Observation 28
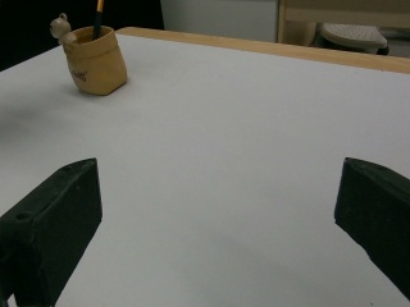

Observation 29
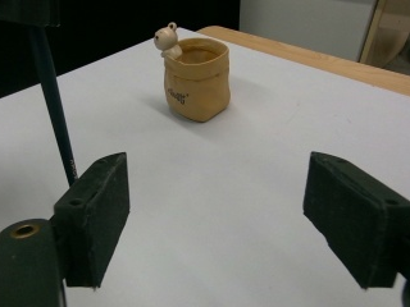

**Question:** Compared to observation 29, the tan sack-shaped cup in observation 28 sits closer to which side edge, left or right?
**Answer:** left

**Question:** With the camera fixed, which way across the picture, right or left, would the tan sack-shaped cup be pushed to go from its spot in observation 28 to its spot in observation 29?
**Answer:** right

